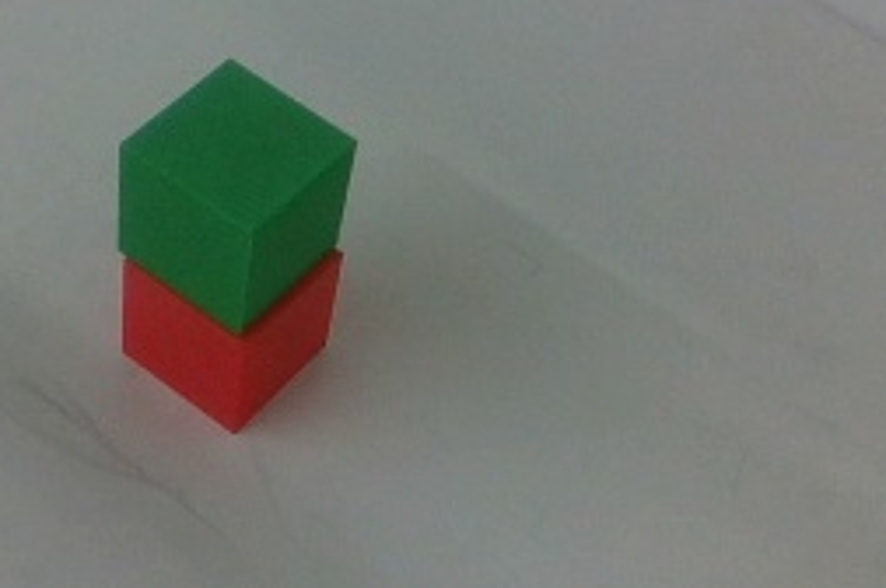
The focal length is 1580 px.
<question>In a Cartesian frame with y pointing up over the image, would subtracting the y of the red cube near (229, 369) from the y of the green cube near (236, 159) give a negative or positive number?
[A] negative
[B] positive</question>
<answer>B</answer>
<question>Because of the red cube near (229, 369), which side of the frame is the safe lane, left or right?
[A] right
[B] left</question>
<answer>A</answer>
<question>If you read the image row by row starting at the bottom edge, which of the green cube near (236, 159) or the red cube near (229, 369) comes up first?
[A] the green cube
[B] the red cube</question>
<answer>B</answer>
